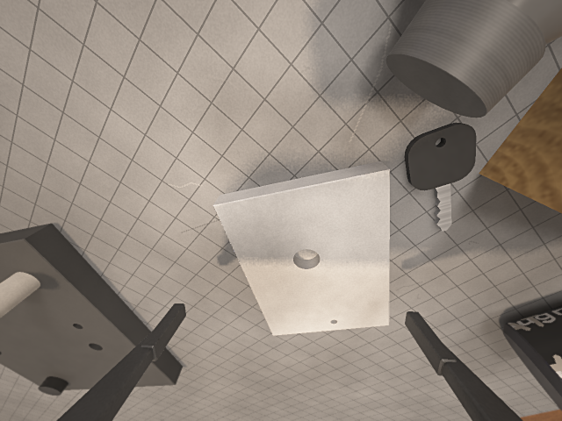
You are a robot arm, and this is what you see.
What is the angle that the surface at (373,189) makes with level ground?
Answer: 0 deg
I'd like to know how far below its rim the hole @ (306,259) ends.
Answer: 0.3 inches
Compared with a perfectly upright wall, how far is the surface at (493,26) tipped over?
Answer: 71 deg
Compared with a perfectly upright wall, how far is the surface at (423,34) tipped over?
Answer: 28 deg
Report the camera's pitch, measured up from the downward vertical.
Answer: 31 deg
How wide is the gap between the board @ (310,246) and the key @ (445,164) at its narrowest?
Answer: 0.4 inches
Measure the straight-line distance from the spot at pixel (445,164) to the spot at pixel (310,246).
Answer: 2.8 inches
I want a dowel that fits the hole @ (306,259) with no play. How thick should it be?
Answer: 0.6 inches
